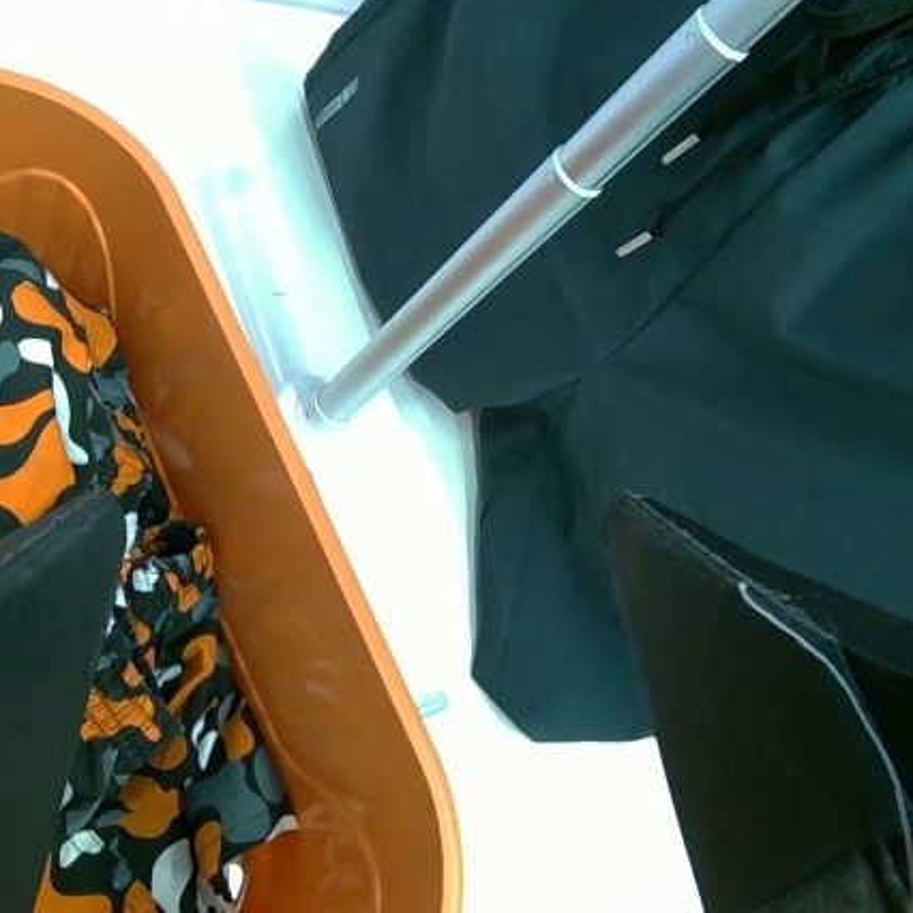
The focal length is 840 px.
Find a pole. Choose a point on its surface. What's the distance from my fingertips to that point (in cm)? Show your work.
Where the fingertips would meet: at (367, 515), depth ≈ 14.9 cm
Pole: at (663, 99), depth ≈ 27.8 cm
Forward = object depth − fingertip depth = 27.8 − 14.9 = 12.9 cm
Right of the fingertips ≈ 9.7 cm
Down from the fingertips ≈ -12.2 cm
Straight-line distance = √(forward² + right² + down²) = √(12.9² + 9.7² + (-12.2)²) = 20.2 cm
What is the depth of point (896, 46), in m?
0.292
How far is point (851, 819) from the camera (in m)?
0.075
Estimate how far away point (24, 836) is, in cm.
10.7
